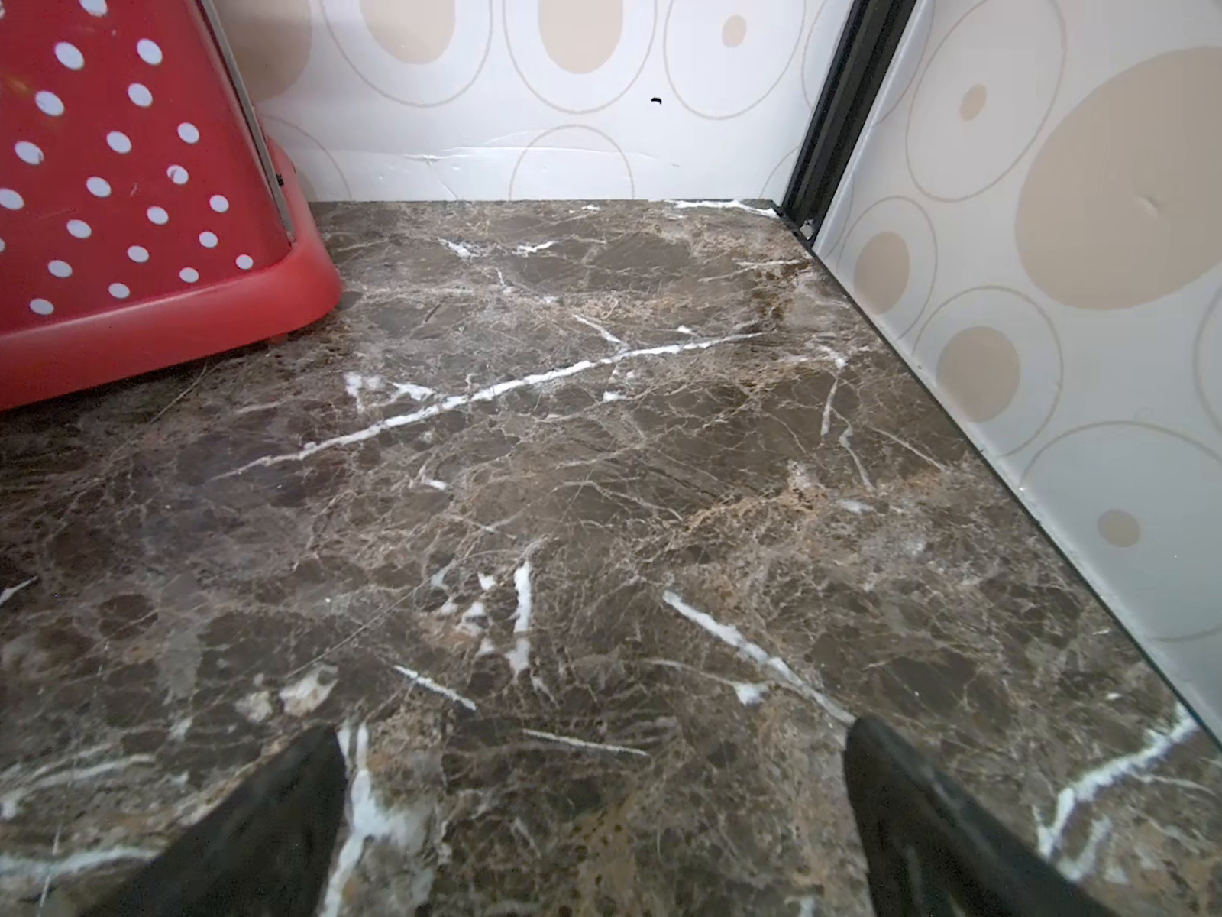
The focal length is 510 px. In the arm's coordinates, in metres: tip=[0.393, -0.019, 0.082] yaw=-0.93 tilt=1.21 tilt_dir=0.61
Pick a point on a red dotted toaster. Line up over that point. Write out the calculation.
Red dotted toaster: pixel (62, 199)
Spot straight below the gripper: (574, 824)
Error right in the image ≈ -0.205 m
Error up in the image ≈ 0.167 m
Image right, in the arm's axes = (cos(yaw), sin(yaw)) = (cos(-0.93), sin(-0.93)) = (0.598, -0.802)
Image up, in the arm's axes = (-sin(yaw), cos(yaw)) = (0.802, 0.598)
Move = error right · image right + error up · image up = -0.205 · (0.598, -0.802) + 0.167 · (0.802, 0.598) = (0.011, 0.264) m
New position = tip + move = (0.393, -0.019) + (0.011, 0.264) = (0.404, 0.245) m
Distance to move = √(0.011² + 0.264²) = 0.264 m
Lined up already (within 0.02 m)? 0.264 ≥ 0.02, so no
